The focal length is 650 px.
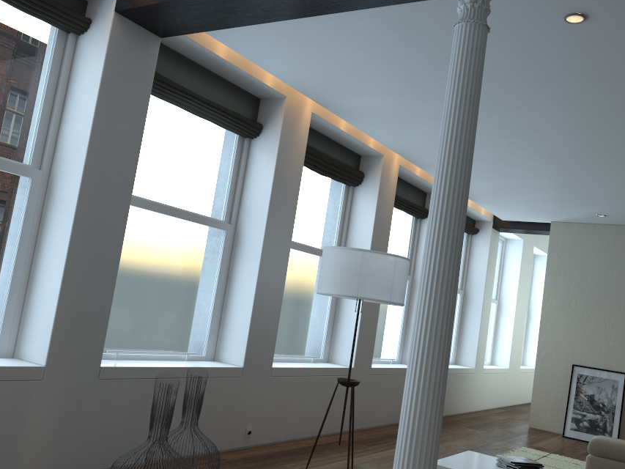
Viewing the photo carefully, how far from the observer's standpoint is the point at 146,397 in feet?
14.9

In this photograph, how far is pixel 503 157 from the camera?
21.2 ft

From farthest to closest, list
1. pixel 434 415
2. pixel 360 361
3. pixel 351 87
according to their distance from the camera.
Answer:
pixel 360 361
pixel 351 87
pixel 434 415

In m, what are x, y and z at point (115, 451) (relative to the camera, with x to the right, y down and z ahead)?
(-1.30, 1.43, 4.35)

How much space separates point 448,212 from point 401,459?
105 centimetres

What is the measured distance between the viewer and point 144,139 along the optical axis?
4.86m

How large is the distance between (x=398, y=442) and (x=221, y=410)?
275 cm

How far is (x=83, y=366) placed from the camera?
13.4 feet

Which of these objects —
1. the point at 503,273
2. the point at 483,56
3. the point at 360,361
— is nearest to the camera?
the point at 483,56

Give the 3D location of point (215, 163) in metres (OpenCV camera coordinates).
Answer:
(-0.81, -0.59, 5.50)

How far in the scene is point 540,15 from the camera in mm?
3505

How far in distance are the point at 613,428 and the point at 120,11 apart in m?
7.80

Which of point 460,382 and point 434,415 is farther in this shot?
point 460,382

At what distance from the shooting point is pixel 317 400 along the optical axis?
634cm

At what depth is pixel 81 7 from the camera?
14.0 ft

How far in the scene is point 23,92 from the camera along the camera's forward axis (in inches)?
160

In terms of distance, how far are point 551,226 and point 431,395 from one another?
7459 millimetres

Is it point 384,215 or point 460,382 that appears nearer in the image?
point 384,215

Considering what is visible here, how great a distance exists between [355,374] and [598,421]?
385 centimetres

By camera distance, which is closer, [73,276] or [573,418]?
[73,276]

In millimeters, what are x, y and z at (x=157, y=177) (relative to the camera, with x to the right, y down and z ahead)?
(-1175, -432, 4986)

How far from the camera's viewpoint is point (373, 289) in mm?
4778

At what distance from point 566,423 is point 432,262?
7.10 meters
